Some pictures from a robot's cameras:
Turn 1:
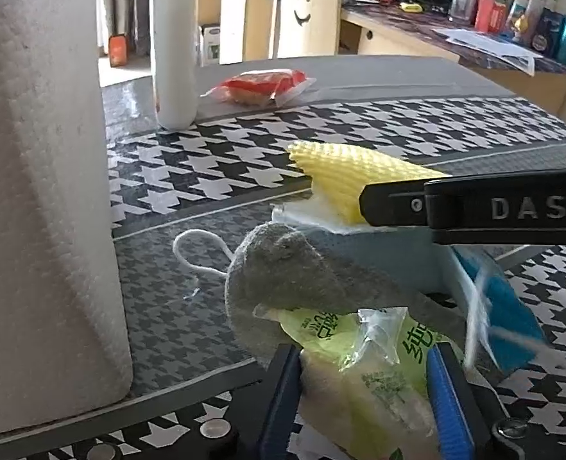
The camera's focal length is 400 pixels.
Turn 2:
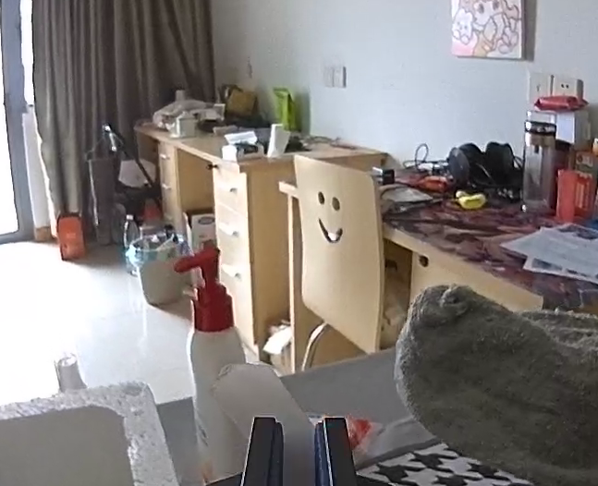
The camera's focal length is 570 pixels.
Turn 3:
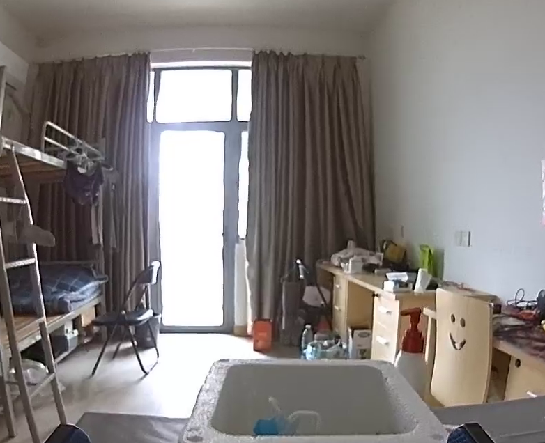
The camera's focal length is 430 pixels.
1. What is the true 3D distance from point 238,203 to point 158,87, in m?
1.438
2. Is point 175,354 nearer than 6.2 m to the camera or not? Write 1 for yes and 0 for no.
1
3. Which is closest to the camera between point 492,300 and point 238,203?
point 492,300
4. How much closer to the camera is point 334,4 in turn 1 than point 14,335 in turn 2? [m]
1.357
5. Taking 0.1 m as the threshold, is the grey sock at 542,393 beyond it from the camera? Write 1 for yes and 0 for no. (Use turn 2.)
1
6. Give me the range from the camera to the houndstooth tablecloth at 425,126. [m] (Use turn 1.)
0.351
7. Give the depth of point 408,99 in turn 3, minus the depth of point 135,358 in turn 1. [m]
3.020
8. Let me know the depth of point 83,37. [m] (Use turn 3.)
3.796
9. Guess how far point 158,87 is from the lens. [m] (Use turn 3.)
4.052
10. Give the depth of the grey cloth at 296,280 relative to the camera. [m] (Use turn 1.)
0.120
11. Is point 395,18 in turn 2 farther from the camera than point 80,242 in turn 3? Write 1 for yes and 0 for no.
0
